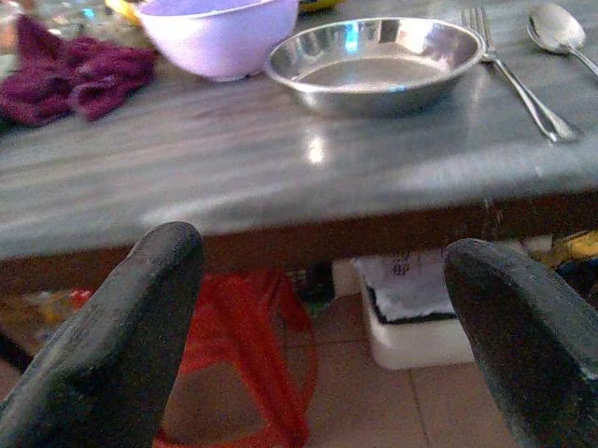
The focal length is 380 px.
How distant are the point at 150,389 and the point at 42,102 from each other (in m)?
0.35

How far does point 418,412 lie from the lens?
801mm

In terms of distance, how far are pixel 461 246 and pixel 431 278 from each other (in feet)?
2.17

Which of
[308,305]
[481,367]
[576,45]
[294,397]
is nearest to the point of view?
[481,367]

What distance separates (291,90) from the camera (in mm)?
261

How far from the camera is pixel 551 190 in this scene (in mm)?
203

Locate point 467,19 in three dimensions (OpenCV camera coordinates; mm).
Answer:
(173, -214, 398)

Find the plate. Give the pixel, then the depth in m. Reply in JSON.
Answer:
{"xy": [378, 63], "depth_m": 0.313}

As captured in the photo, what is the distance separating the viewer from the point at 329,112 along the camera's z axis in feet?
0.85

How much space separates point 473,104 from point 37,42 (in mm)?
380

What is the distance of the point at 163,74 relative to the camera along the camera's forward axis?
1.267 ft

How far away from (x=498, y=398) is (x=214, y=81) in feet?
1.13

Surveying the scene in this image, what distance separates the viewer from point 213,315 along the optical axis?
1.635ft

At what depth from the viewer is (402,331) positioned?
735mm

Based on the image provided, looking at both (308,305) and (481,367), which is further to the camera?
(308,305)

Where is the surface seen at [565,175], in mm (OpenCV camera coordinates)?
(140, -25, 201)

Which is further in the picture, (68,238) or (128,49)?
(128,49)

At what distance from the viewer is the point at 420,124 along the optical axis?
248mm
